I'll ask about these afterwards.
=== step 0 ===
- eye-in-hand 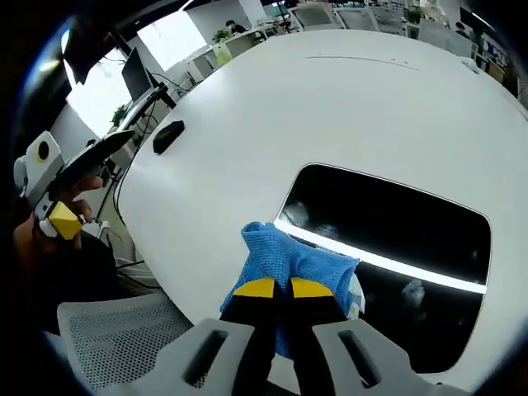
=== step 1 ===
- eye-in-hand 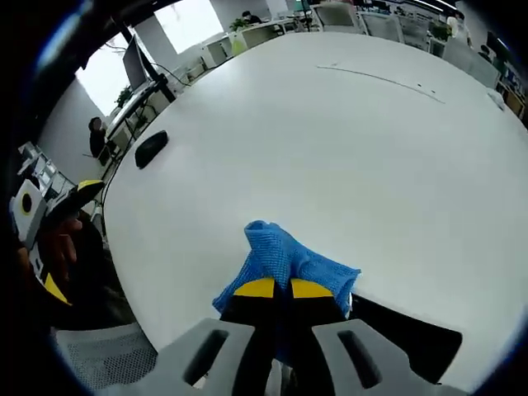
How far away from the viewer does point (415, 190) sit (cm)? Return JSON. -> {"value_cm": 13.4}
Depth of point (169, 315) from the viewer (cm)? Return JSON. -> {"value_cm": 14.2}
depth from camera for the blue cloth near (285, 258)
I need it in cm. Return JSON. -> {"value_cm": 10.4}
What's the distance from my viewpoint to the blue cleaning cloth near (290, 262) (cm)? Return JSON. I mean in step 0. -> {"value_cm": 10.6}
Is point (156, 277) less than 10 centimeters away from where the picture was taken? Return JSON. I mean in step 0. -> {"value": false}
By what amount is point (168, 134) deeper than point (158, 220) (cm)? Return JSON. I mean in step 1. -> {"value_cm": 12.9}
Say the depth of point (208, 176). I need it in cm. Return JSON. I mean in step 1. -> {"value_cm": 21.8}
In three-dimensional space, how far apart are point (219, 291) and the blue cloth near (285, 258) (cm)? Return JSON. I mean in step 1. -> {"value_cm": 8.7}
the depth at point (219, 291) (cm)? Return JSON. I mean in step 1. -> {"value_cm": 14.4}
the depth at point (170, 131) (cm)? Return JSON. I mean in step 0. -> {"value_cm": 34.1}
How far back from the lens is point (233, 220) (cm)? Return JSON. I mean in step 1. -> {"value_cm": 17.6}
